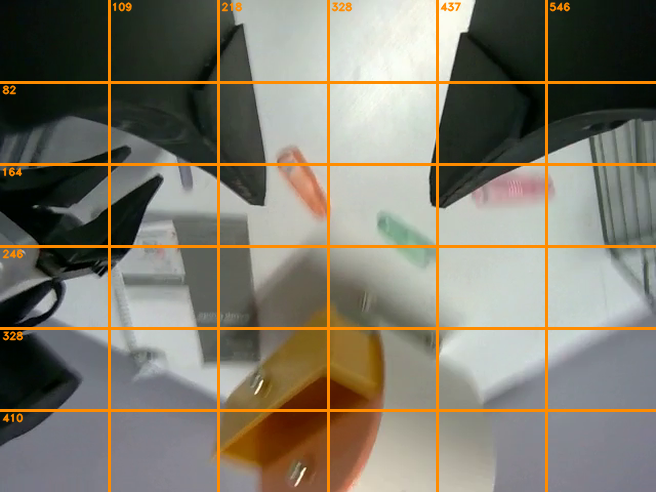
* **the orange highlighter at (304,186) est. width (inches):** 1
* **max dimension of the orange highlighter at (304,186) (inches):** 4
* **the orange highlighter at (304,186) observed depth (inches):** 17
